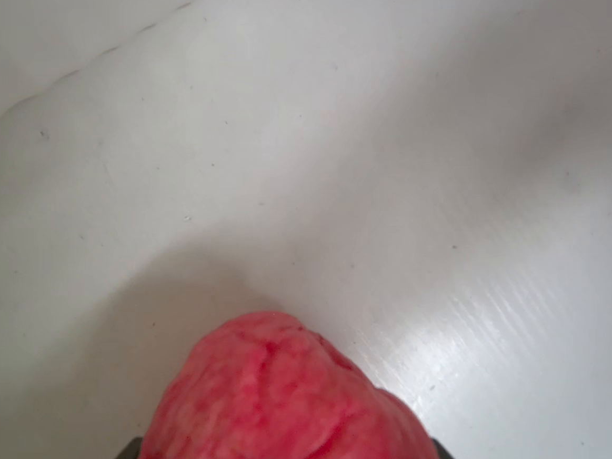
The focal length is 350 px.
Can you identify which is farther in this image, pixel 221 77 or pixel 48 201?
pixel 221 77

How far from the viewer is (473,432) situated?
13.6 centimetres

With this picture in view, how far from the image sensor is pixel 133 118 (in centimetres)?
12.2

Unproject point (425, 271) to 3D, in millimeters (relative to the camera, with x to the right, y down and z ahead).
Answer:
(46, 16, 141)

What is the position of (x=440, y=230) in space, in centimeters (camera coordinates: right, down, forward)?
(5.3, 0.1, 14.6)

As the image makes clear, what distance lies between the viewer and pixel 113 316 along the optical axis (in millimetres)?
110

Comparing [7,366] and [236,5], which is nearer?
[7,366]

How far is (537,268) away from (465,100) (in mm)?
73

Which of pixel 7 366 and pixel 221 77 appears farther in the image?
pixel 221 77

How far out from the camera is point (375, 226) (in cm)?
13.8

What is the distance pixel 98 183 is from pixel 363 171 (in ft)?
0.313

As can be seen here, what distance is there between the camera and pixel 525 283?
15.2 cm

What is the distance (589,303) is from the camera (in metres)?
0.159

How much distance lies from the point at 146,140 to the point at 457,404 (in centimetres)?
14.7

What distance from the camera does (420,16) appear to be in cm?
16.0

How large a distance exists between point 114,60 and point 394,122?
0.106 metres

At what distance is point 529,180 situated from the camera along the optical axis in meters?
0.161

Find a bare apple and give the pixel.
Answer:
(273,390)

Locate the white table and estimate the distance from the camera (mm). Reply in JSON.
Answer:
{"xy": [493, 160], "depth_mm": 158}
